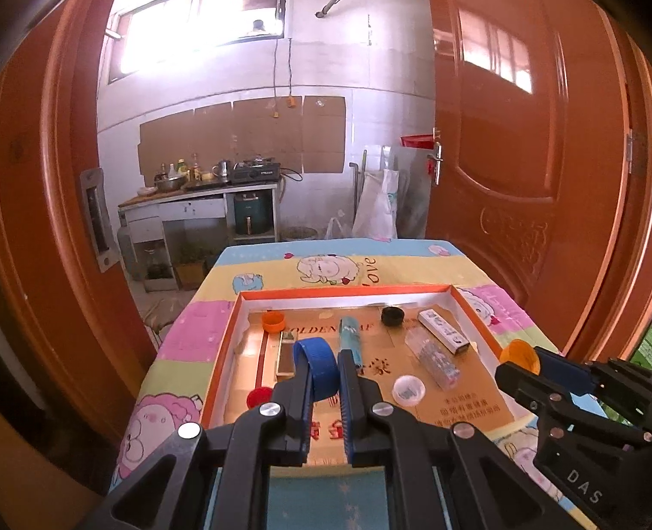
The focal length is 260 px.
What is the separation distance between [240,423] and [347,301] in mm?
289

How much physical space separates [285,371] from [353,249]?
1.184 feet

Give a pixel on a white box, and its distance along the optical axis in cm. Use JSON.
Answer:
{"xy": [442, 331], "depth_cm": 28.7}

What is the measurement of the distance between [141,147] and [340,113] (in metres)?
1.744

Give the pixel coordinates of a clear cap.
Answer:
[409, 390]

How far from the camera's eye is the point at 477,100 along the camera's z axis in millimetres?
651

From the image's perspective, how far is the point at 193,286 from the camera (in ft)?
6.035

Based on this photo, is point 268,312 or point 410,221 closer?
point 268,312

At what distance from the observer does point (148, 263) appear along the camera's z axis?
1.765 m

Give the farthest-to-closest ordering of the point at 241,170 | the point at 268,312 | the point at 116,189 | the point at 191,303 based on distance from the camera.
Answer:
the point at 116,189, the point at 241,170, the point at 191,303, the point at 268,312

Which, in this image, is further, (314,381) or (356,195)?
(356,195)

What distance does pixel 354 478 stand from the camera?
150mm

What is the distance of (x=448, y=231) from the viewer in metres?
0.975

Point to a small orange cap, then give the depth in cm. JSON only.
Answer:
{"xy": [273, 322], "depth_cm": 32.2}

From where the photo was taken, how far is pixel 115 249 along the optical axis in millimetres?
217

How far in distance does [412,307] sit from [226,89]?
2188mm

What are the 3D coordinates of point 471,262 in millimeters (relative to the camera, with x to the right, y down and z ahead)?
(310, -10, 505)

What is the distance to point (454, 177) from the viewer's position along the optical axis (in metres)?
0.883

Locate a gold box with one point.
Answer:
[286, 355]

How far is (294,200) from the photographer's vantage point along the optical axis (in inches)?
82.32

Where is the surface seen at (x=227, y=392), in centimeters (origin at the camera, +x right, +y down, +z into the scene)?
(-9.7, 12.2, 22.0)

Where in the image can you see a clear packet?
(433,359)

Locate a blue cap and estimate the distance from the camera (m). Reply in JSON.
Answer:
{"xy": [315, 364], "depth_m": 0.102}
